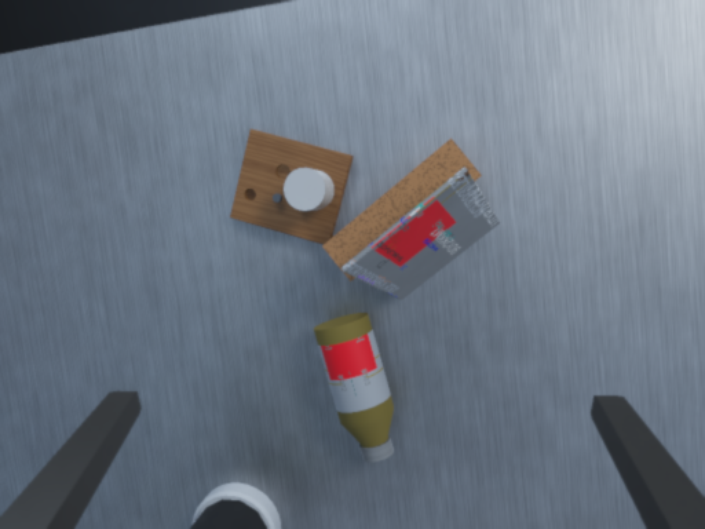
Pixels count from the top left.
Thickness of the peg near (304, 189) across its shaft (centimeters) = 3.7
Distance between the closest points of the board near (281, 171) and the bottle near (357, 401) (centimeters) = 6.9
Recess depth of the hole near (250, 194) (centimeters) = 0.6
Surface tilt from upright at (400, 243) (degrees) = 24
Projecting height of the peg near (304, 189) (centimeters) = 3.9
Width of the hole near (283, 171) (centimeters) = 1.4
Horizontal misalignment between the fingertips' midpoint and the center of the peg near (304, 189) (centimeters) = 11.8
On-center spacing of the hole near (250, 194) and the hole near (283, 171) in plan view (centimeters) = 3.9
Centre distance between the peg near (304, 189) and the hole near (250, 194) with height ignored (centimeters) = 6.3
